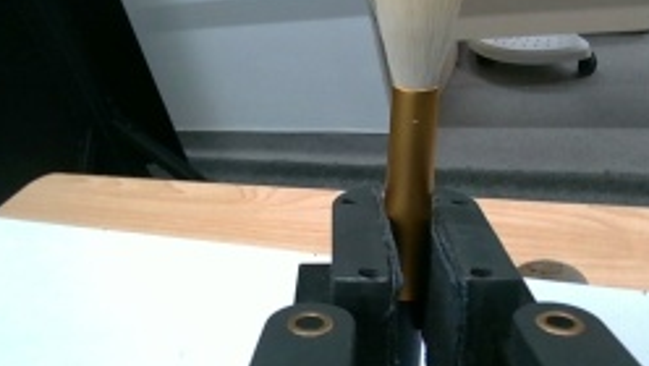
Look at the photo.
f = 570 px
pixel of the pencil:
no pencil visible
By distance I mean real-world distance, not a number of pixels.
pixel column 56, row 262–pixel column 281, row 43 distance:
44.8 inches
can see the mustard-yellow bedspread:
NO
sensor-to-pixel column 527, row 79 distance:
67.7 inches
